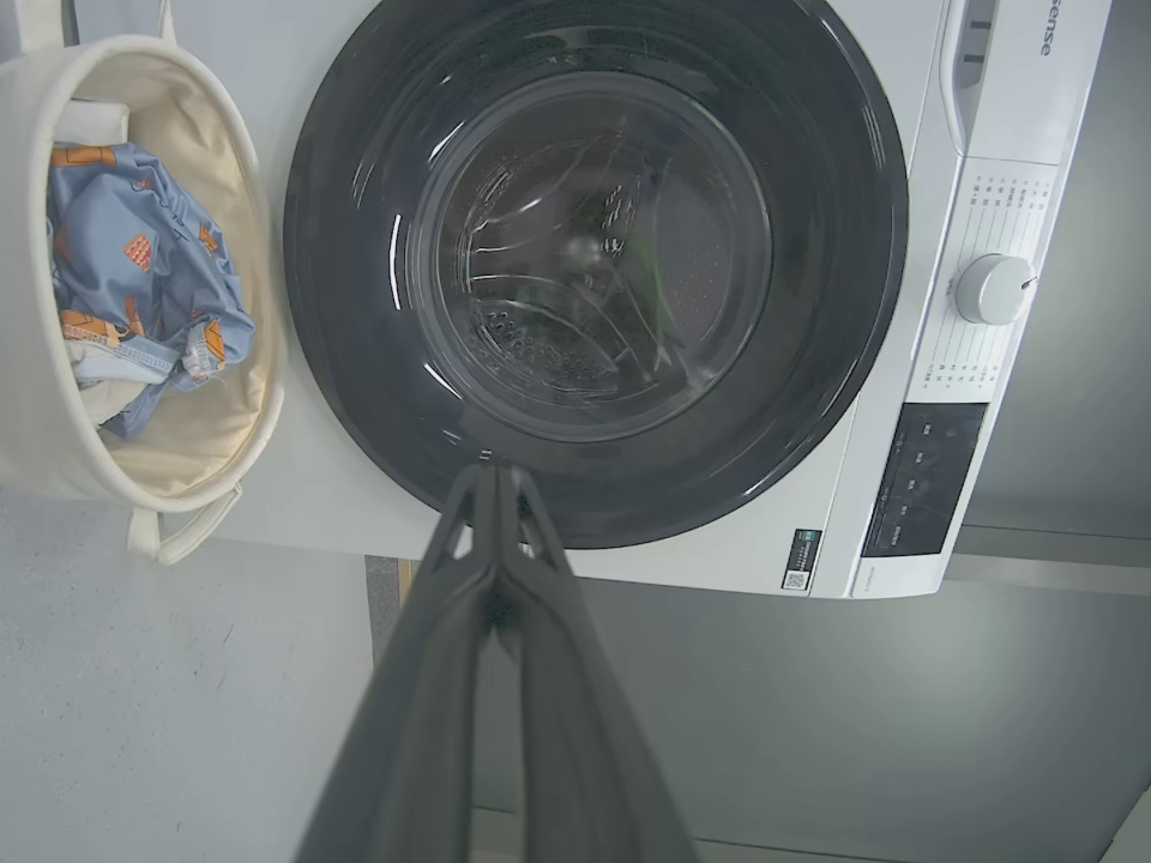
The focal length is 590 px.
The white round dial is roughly 0.05 meters across.
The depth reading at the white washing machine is 0.52 meters.
